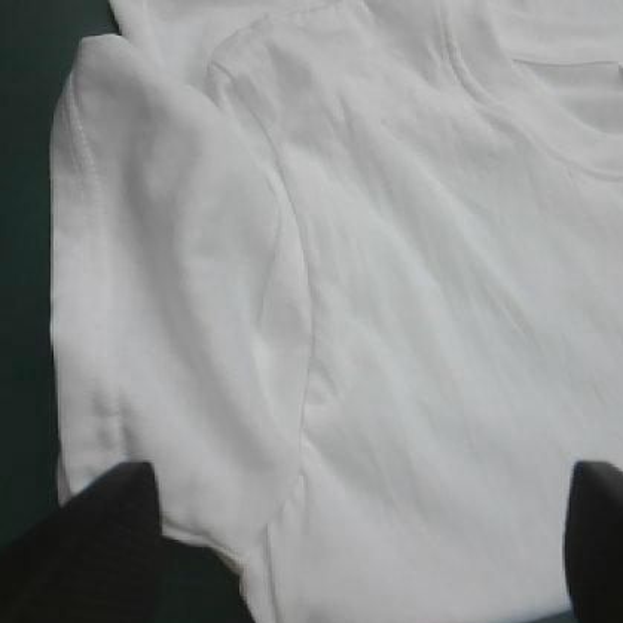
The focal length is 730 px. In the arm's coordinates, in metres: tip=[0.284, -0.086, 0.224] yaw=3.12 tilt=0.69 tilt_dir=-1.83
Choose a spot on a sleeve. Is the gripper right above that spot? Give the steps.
Sleeve: at (182, 323)
Where the gripper would land: (292, 536)
Gap right in the image ≈ -0.041 m
Gap up in the image ≈ 0.074 m
Image right, in the arm's axes = (cos(yaw), sin(yaw)) = (cos(3.12), sin(3.12)) = (-1.000, 0.022)
Image up, in the arm's axes = (-sin(yaw), cos(yaw)) = (-0.022, -1.000)
Move = gap right × image right + gap up × image up = -0.041 × (-1.000, 0.022) + 0.074 × (-0.022, -1.000) = (0.039, -0.075) m
New position = tip + move = (0.284, -0.086) + (0.039, -0.075) = (0.323, -0.161) m
Distance to move = √(0.039² + (-0.075)²) = 0.085 m
Lined up (within 0.02 m)? 0.085 ≥ 0.02, so no
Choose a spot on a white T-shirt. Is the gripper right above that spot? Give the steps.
White T-shirt: at (436, 253)
Where the gripper would land: (292, 536)
Gap right in the image ≈ 0.058 m
Gap up in the image ≈ 0.109 m
Image right, in the arm's axes = (cos(yaw), sin(yaw)) = (cos(3.12), sin(3.12)) = (-1.000, 0.022)
Image up, in the arm's axes = (-sin(yaw), cos(yaw)) = (-0.022, -1.000)
Move = gap right × image right + gap up × image up = 0.058 × (-1.000, 0.022) + 0.109 × (-0.022, -1.000) = (-0.060, -0.108) m
New position = tip + move = (0.284, -0.086) + (-0.060, -0.108) = (0.224, -0.194) m
Distance to move = √((-0.060)² + (-0.108)²) = 0.124 m
Lined up (within 0.02 m)? 0.124 ≥ 0.02, so no
